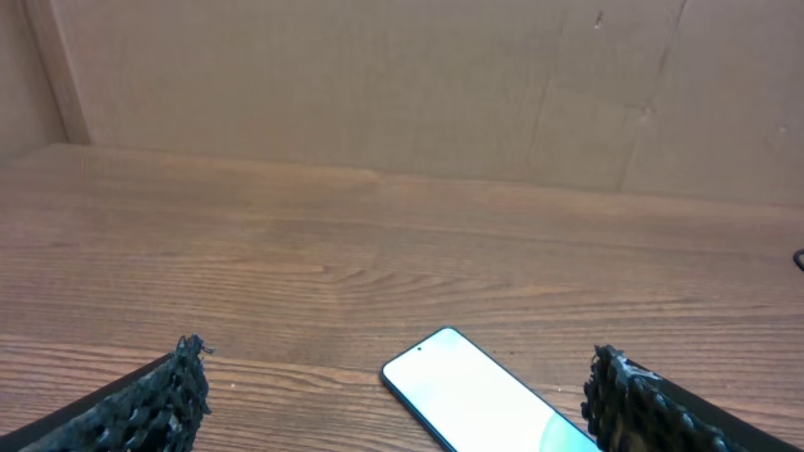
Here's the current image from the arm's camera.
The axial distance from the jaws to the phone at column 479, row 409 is 12.1 cm.
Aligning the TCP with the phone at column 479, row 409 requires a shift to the right.
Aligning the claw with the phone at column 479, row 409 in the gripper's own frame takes 5.2 cm right and 15.9 cm down.
